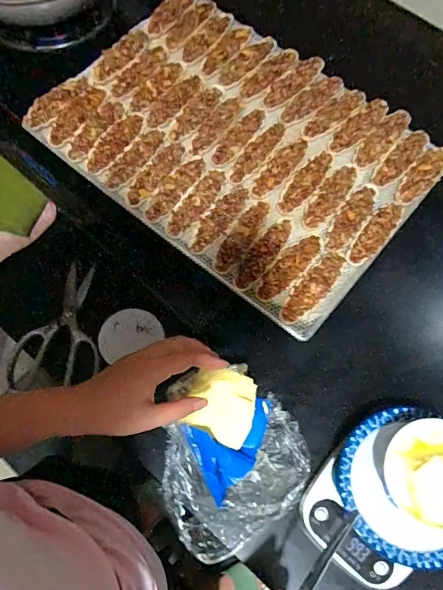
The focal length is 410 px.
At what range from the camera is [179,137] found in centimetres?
55.8

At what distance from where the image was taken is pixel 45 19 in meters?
0.658

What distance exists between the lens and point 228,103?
57.6cm

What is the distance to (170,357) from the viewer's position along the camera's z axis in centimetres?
40.5

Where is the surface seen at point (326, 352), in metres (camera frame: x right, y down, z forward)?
(0.156, 0.091, 0.607)

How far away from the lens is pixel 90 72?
59.8cm

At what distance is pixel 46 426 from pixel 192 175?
33.0 centimetres

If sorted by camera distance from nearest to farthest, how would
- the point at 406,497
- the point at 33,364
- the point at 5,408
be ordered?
the point at 5,408 → the point at 406,497 → the point at 33,364

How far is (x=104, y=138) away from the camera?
551mm

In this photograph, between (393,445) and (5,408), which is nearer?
(5,408)

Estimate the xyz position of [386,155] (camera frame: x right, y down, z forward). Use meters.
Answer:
(0.207, -0.169, 0.545)

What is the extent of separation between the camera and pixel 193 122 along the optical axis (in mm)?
564

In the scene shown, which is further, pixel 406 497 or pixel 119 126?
pixel 119 126

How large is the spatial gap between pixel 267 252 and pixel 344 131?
0.204 meters

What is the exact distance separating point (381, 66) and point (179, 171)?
0.296 metres

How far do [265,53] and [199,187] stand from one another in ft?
0.779

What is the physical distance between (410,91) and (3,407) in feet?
1.982

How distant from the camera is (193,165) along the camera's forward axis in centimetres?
53.6

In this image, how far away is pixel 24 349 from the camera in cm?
57.4

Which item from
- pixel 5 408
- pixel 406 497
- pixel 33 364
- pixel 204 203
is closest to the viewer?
pixel 5 408

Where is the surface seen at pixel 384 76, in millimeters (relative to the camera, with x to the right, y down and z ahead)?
(211, -274, 577)

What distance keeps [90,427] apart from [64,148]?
0.362 meters

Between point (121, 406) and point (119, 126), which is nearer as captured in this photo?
point (121, 406)
